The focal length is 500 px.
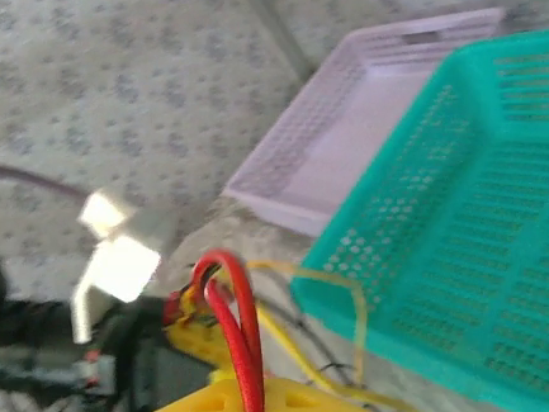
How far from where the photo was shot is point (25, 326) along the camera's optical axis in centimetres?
27.3

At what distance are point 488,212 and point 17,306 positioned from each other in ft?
1.443

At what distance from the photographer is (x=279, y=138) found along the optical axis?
734 millimetres

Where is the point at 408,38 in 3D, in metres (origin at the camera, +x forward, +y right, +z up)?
(0.711, 0.189, 0.236)

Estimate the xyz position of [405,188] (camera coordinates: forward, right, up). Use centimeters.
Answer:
(51.8, 13.4, 1.8)

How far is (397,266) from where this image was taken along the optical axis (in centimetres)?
51.6

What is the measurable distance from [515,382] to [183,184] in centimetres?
62.9

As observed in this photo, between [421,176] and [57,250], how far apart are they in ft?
1.829

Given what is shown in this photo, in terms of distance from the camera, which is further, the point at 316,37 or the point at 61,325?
the point at 316,37

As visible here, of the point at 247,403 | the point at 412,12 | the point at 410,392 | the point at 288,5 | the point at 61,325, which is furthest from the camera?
the point at 288,5

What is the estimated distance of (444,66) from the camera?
545mm

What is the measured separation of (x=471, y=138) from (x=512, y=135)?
4.5cm

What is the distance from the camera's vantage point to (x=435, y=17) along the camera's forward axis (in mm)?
664

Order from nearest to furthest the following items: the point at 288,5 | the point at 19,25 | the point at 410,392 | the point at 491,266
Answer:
the point at 410,392, the point at 491,266, the point at 19,25, the point at 288,5

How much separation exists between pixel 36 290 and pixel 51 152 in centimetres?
21.7

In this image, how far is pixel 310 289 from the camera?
0.454m

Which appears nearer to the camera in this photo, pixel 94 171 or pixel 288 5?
pixel 94 171

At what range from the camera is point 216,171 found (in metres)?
0.920

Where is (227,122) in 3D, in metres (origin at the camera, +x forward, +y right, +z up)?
(0.919, -0.088, 0.155)

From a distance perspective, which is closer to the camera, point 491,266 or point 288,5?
point 491,266

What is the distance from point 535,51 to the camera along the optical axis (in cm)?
49.6

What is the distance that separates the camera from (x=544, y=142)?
0.533 metres

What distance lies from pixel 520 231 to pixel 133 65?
24.16 inches
